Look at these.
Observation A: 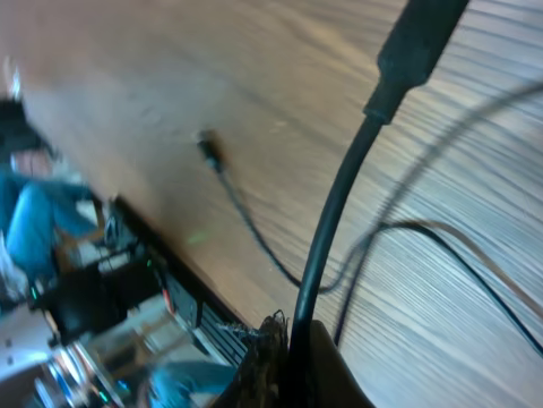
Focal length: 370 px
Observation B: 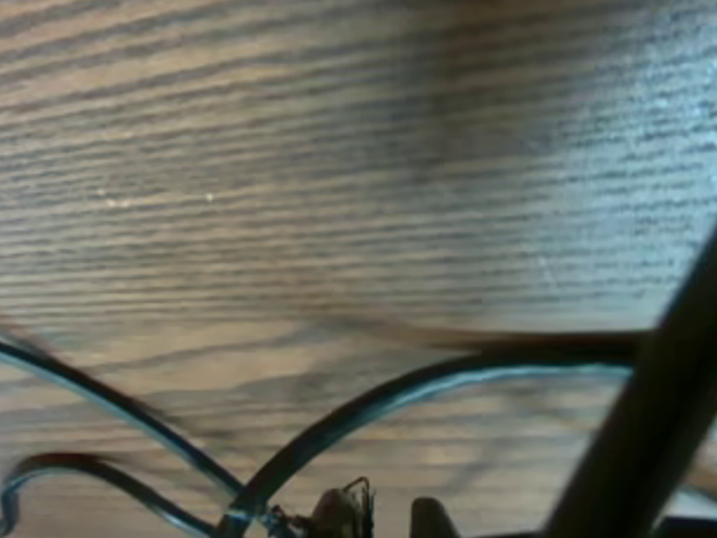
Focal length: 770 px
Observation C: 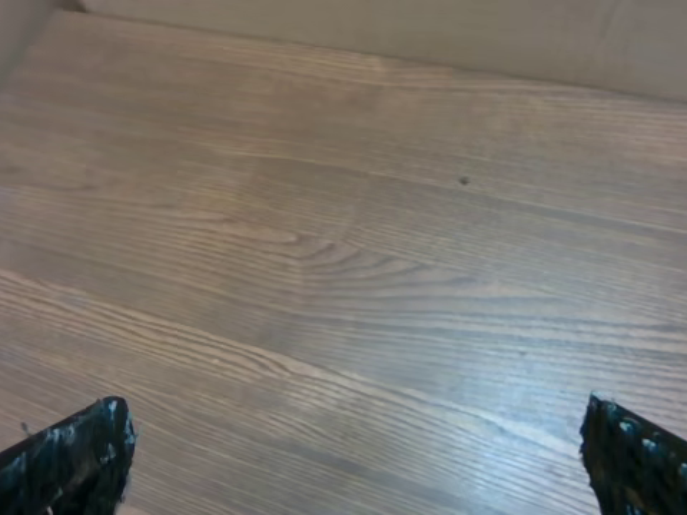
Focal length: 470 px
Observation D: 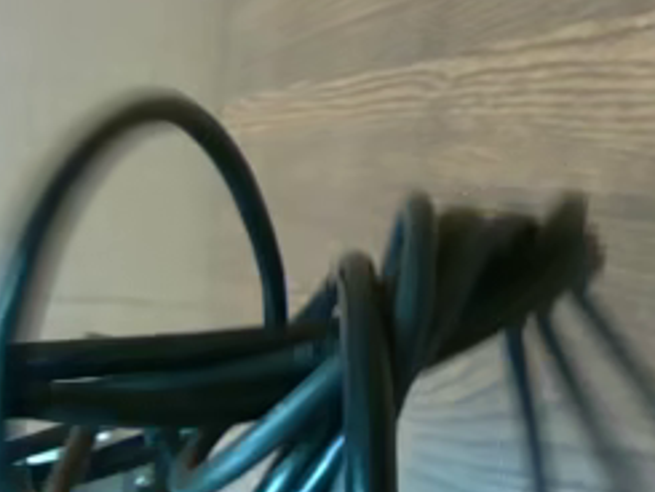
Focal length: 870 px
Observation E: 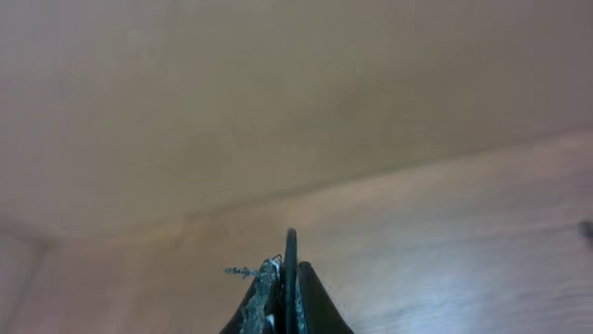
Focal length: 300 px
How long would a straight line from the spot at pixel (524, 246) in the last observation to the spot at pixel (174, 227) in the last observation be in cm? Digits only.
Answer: 72.5
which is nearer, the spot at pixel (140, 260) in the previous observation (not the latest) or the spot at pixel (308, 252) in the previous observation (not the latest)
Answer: spot at pixel (308, 252) in the previous observation (not the latest)
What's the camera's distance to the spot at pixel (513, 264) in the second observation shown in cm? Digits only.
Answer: 11.0
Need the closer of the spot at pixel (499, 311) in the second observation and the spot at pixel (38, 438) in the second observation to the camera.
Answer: spot at pixel (499, 311) in the second observation
